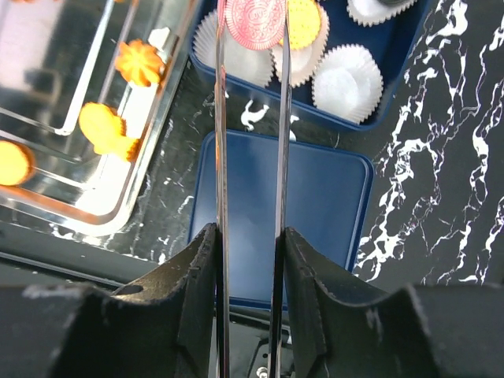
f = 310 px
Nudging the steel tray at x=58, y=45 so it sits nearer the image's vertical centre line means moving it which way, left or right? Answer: right
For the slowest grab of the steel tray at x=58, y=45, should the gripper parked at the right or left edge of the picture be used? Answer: right
